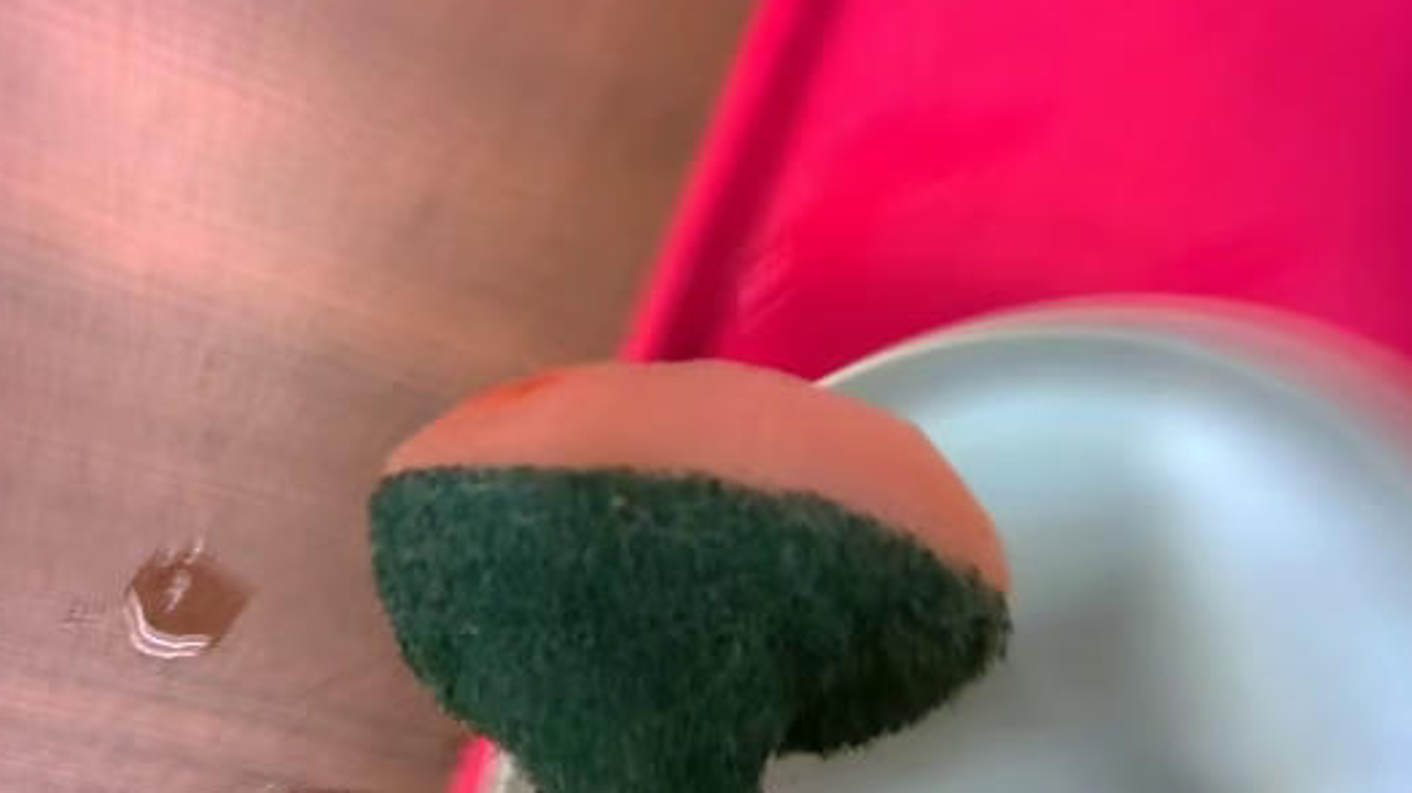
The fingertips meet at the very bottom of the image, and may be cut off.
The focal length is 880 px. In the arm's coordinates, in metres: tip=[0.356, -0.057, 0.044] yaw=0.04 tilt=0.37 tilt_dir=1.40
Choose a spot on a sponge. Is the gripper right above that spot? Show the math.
Sponge: at (689, 557)
Spot straight below the gripper: (644, 785)
Gap right in the image ≈ 0.001 m
Gap up in the image ≈ 0.031 m
Image right, in the arm's axes = (cos(yaw), sin(yaw)) = (cos(0.04), sin(0.04)) = (0.999, 0.040)
Image up, in the arm's axes = (-sin(yaw), cos(yaw)) = (-0.040, 0.999)
Move = gap right * image right + gap up * image up = 0.001 * (0.999, 0.040) + 0.031 * (-0.040, 0.999) = (0.000, 0.031) m
Target = tip + move = (0.356, -0.057) + (0.000, 0.031) = (0.356, -0.026) m
Length of the move = sqrt(0.000^2 + 0.031^2) = 0.031 m
Lined up (within 0.02 m)? 0.031 >= 0.02, so no
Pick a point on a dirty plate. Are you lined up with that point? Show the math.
Dirty plate: at (1208, 783)
Spot straight below the gripper: (644, 785)
Gap right in the image ≈ 0.107 m
Gap up in the image ≈ -0.027 m
Image right, in the arm's axes = (cos(yaw), sin(yaw)) = (cos(0.04), sin(0.04)) = (0.999, 0.040)
Image up, in the arm's axes = (-sin(yaw), cos(yaw)) = (-0.040, 0.999)
Move = gap right * image right + gap up * image up = 0.107 * (0.999, 0.040) + (-0.027) * (-0.040, 0.999) = (0.108, -0.023) m
Target = tip + move = (0.356, -0.057) + (0.108, -0.023) = (0.464, -0.080) m
Length of the move = sqrt(0.108^2 + (-0.023)^2) = 0.110 m
Lined up (within 0.02 m)? 0.110 >= 0.02, so no
